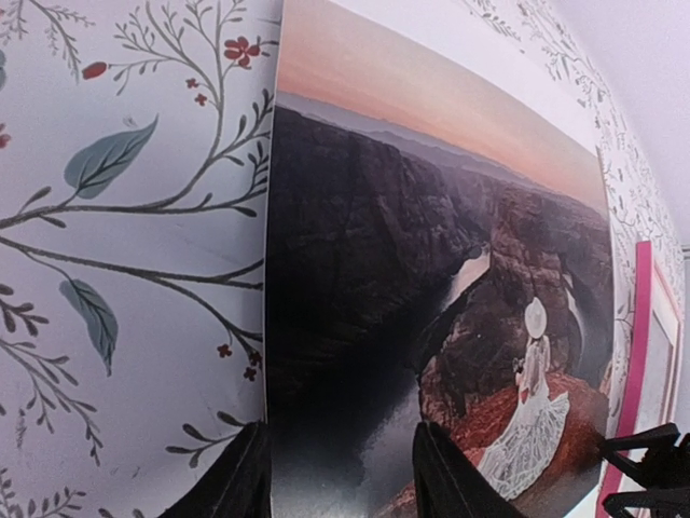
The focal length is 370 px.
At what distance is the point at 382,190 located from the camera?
0.448ft

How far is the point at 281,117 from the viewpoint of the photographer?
4.65 inches

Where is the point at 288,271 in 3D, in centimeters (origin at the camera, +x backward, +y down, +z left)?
(-11.4, 0.5, 1.7)

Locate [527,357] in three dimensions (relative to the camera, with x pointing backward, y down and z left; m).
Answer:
(-0.175, 0.056, -0.100)

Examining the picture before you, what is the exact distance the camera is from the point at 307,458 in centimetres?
10.8

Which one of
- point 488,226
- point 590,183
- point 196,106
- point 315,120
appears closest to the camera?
point 196,106

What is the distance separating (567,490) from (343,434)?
22.3 cm

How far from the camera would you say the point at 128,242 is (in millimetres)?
90

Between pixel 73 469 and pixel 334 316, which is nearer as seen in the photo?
pixel 73 469

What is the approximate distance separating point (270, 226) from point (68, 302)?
65 millimetres

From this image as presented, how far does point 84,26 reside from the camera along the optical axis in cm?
8.4

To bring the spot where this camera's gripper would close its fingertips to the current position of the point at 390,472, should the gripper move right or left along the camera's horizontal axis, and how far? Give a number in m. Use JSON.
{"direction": "right", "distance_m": 0.018}

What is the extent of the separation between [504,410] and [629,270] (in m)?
0.268

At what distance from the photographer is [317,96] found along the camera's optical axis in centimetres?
12.6

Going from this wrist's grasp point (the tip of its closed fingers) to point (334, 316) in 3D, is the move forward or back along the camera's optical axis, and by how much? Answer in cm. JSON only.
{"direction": "forward", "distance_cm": 2.6}

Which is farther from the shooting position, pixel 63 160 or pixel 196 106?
pixel 196 106

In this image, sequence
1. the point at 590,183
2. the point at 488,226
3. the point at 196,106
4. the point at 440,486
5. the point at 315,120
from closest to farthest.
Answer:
the point at 440,486 → the point at 196,106 → the point at 315,120 → the point at 488,226 → the point at 590,183

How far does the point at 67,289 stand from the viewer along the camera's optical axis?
0.080 metres

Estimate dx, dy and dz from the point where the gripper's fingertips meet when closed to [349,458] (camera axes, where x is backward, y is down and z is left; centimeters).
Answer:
(-2.2, 2.0, -0.3)

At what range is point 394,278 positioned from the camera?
0.439 ft

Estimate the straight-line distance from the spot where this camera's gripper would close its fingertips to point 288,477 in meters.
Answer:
0.029

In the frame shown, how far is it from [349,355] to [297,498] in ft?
0.175

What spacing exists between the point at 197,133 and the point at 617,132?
1.529ft

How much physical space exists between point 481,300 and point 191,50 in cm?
15.5

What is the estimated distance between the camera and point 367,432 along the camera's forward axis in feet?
0.395

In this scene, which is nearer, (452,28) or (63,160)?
(63,160)

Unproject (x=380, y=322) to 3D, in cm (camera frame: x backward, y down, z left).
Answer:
(-12.8, 2.4, -1.4)
